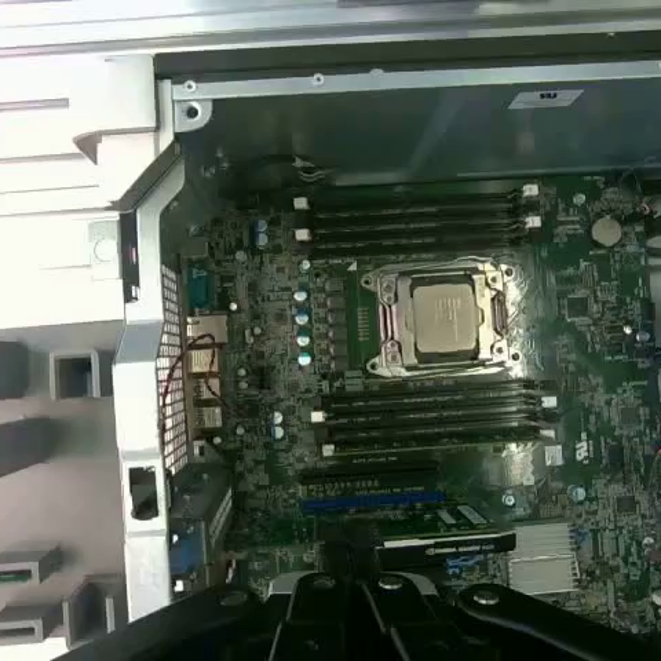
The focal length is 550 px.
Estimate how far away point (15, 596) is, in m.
0.36
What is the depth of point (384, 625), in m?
0.10
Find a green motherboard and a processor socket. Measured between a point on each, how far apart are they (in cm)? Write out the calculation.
Green motherboard: at (426, 384), depth ≈ 35.6 cm
Processor socket: at (441, 310), depth ≈ 35.2 cm
Offset in the image plane ≈ 4.9 cm
Depth offset = 35.6 - 35.2 = 0.4 cm
Total distance = √(offset in the image plane² + depth offset²) = √(4.9² + 0.4²) = 4.9 cm
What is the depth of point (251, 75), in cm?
21.1
